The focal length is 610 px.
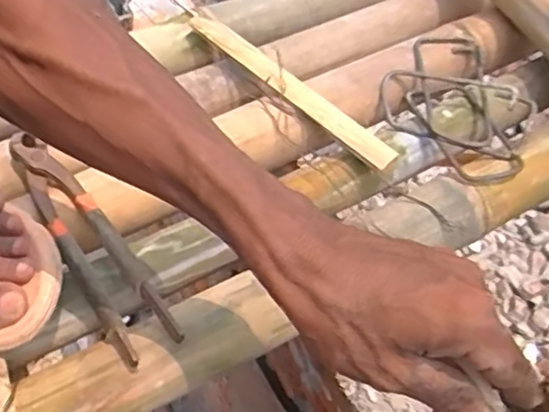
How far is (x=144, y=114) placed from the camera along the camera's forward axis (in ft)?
0.92

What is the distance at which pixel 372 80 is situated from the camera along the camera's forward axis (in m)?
0.56

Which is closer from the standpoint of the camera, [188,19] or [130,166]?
[130,166]

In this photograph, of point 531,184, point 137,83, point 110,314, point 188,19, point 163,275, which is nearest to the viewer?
point 137,83

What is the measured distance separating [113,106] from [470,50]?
41.0 cm

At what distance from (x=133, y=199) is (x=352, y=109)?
0.687 ft

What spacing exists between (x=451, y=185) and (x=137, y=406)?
0.30 meters

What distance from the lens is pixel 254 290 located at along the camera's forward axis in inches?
18.06

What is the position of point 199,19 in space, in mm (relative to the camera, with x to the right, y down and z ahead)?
(-72, -179, 584)

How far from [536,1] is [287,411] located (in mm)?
491

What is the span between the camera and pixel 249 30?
2.036 ft

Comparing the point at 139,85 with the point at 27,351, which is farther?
the point at 27,351

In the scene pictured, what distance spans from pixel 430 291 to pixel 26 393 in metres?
0.29

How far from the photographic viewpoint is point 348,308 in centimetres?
27.9

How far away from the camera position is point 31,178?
19.19 inches

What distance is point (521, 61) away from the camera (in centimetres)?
61.0

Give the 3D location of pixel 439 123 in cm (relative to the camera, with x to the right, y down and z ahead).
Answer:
(14.6, -7.3, 55.5)

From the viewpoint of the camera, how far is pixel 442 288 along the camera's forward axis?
0.910 ft

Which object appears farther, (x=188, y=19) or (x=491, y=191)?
(x=188, y=19)

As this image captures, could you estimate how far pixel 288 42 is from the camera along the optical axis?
610 millimetres

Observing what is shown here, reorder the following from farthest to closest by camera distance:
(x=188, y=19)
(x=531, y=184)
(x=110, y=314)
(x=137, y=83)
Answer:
(x=188, y=19) > (x=531, y=184) > (x=110, y=314) > (x=137, y=83)

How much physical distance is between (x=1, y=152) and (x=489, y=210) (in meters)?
0.41

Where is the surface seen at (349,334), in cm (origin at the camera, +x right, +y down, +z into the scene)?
(3.4, 5.8, 28.0)
